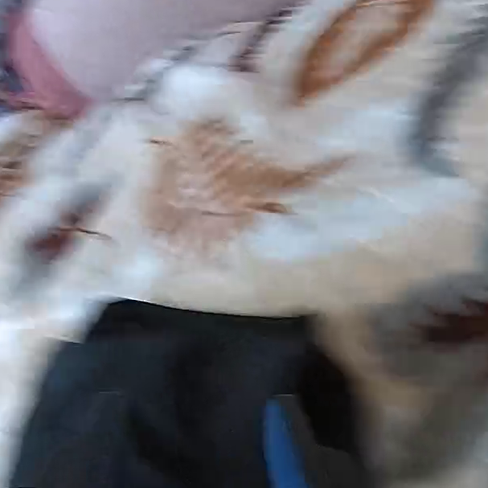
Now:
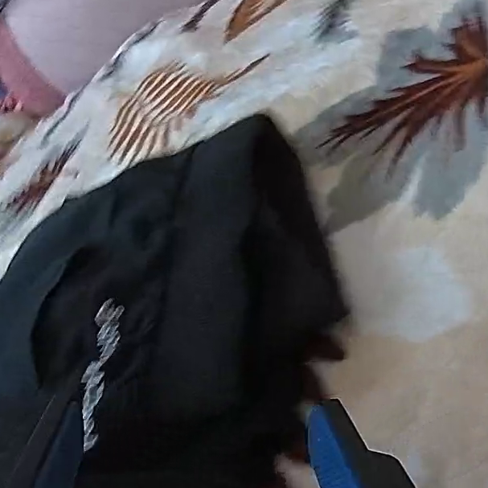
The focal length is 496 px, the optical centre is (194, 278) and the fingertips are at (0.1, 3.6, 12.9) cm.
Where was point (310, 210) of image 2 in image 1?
[373, 434]
